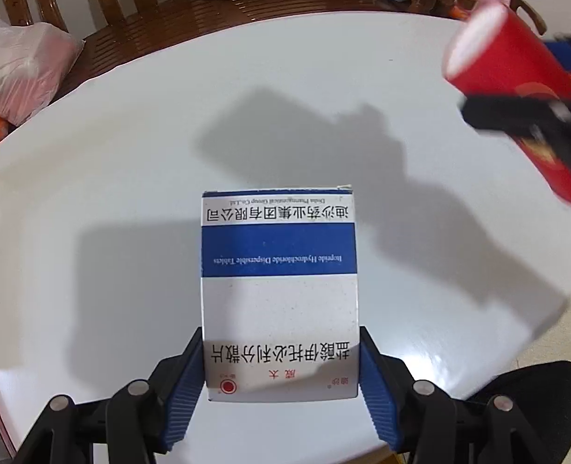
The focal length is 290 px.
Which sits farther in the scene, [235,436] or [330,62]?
[330,62]

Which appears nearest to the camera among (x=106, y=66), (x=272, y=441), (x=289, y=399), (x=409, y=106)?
(x=289, y=399)

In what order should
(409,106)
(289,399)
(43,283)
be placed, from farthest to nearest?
(409,106), (43,283), (289,399)

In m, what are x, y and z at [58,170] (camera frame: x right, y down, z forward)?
(-0.243, -0.074, 0.233)

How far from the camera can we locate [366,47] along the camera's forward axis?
0.962 ft

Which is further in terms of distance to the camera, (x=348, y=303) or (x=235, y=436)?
(x=235, y=436)

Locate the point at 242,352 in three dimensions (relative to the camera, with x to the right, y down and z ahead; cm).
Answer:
(-1.6, 4.5, 9.9)

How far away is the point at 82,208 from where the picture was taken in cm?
21.9

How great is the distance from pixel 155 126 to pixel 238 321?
229 millimetres

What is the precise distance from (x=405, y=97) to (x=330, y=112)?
9.2 cm

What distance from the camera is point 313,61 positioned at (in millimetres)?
279

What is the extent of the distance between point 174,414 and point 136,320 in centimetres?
14.9

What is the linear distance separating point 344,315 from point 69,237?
24.8 cm

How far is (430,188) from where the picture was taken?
0.230 meters

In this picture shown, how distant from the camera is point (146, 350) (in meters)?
0.183

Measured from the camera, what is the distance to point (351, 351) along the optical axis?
100mm

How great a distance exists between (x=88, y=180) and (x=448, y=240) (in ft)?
1.098

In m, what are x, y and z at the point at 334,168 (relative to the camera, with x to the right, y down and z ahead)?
(0.040, -0.053, 0.233)

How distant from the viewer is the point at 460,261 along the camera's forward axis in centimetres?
21.0

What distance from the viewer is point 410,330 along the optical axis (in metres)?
0.192

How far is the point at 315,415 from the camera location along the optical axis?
0.565 ft

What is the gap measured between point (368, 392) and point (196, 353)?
0.064m
